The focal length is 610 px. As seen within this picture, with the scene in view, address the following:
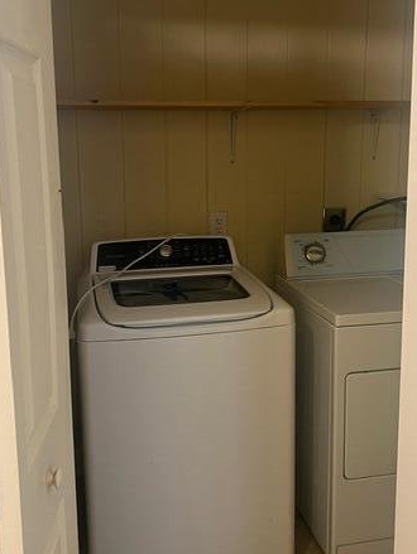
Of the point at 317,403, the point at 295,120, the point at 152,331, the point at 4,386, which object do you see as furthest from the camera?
the point at 295,120

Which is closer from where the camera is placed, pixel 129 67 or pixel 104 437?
pixel 104 437

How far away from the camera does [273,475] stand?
1989mm

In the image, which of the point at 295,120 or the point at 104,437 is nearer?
the point at 104,437

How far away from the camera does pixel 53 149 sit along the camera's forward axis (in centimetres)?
117

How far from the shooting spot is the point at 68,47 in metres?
2.31

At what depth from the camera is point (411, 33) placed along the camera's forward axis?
258 centimetres

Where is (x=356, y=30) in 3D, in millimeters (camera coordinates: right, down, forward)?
(633, -1050, 2541)

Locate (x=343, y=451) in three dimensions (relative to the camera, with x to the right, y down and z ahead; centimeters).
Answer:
(45, 58, 207)

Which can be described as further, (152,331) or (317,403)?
(317,403)

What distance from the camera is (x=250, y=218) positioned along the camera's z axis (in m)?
2.60

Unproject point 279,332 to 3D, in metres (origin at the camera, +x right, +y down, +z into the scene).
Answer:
(0.22, 0.17, 1.87)

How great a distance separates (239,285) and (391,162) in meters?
1.04

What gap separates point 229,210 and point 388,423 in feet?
3.47

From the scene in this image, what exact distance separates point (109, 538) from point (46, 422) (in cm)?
101

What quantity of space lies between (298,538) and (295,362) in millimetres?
731

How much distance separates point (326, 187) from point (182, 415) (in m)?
1.27

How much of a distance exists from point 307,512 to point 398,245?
1.12 m

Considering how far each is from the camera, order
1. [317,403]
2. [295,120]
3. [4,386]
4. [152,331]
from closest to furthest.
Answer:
[4,386], [152,331], [317,403], [295,120]

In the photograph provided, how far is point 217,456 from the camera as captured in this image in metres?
1.91

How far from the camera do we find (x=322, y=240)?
2.49 m

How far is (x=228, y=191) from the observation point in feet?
8.38

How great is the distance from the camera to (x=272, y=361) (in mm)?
1886
